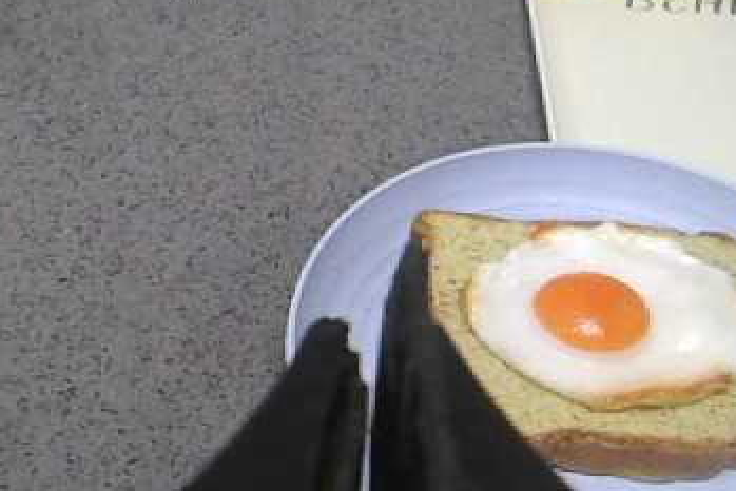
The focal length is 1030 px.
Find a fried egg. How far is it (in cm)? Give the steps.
Position in the image: (606, 312)
Edges: (504, 256), (732, 380)
Apparent span = sqrt((732 - 504)^2 + (380 - 256)^2) = 260 px
Real span: about 9.1 cm
Distance = focal length * real span / apparent span = 1030 * 9.1 / 260 = 36.0 cm
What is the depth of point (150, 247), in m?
0.428
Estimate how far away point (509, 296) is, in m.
0.376
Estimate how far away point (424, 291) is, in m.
0.121
